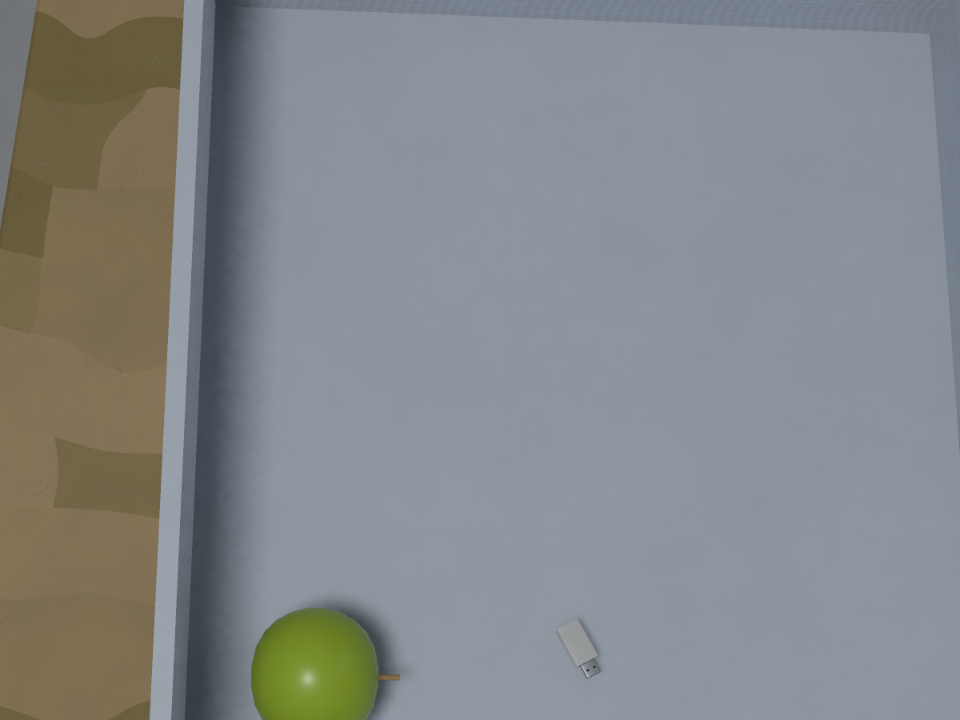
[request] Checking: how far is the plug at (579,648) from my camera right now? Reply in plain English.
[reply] Around 108.7cm.
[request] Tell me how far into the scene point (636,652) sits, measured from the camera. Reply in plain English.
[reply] Depth: 109.6cm.
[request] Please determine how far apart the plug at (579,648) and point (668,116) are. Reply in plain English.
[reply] Roughly 29.1cm in a straight line.
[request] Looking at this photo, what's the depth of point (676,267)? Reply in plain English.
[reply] The depth is 116.4cm.
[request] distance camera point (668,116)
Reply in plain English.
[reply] Somewhere near 119.2cm.
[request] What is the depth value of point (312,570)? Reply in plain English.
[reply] 109.6cm or so.
